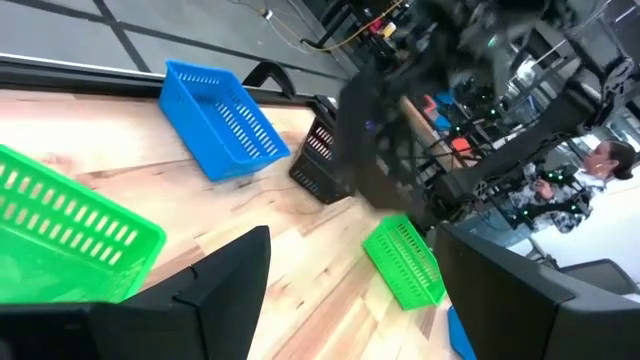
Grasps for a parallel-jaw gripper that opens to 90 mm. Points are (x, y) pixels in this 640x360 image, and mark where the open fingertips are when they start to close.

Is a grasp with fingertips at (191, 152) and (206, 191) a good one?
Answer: No

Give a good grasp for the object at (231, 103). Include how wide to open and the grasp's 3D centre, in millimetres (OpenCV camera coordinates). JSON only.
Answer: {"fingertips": [[237, 157], [254, 190]], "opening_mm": 51, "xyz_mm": [-96, -13, 405]}

